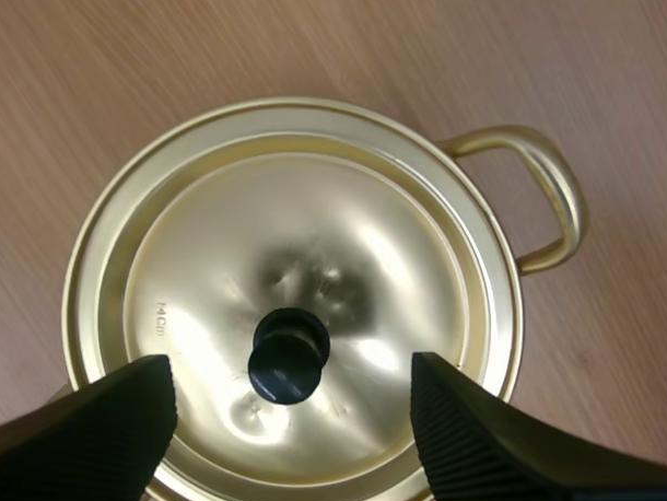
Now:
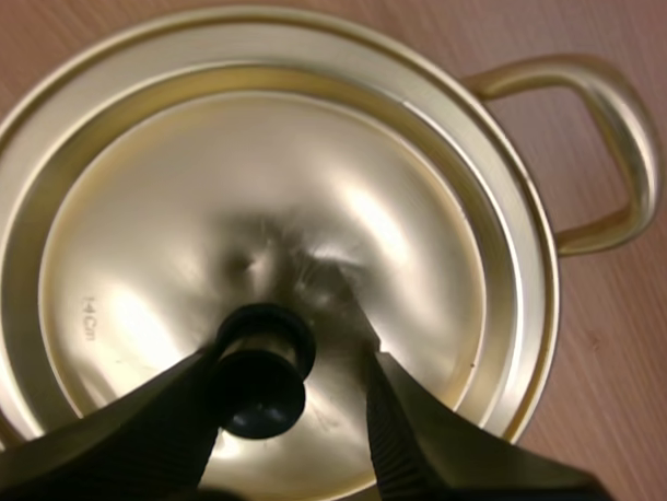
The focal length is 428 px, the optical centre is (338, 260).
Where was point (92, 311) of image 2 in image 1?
[163, 313]
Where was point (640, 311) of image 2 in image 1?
[623, 334]
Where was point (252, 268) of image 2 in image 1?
[283, 281]
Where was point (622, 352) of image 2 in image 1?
[610, 372]
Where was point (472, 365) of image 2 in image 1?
[460, 364]
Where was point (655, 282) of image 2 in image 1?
[635, 308]
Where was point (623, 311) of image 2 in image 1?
[608, 333]
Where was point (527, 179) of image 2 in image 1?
[491, 216]
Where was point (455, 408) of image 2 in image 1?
hidden
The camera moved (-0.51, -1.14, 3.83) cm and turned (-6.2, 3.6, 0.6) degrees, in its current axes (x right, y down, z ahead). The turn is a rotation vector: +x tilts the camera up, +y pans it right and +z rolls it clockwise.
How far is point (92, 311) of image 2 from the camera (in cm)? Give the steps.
In image 1: (163, 313)
Lens distortion: small
Corrected for the turn = (163, 313) rotated by (6.2, -3.6, -0.6) degrees = (133, 269)
Disparity in y = 269 - 311 = -42 px
Pixels from centre = 269 - 260 = 9 px
Depth = (focal length * move down - pixels from centre * move ahead) / disparity = (428 * (-1.14) - 9 * 3.83) / (-42) = (-487.92 - 34.47) / (-42) = -522.39 / (-42) = 12.4 cm
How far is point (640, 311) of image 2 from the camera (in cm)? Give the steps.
In image 1: (623, 334)
Lens distortion: small
Corrected for the turn = (623, 334) rotated by (6.2, -3.6, -0.6) degrees = (583, 282)
Disparity in x = 583 - 640 = -57 px
Pixels from centre = 583 - 338 = 245 px
Depth = (focal length * move right - pixels from centre * move ahead) / disparity = (428 * (-0.51) - 245 * 3.83) / (-57) = (-218.28 - 938.35) / (-57) = -1156.63 / (-57) = 20.3 cm
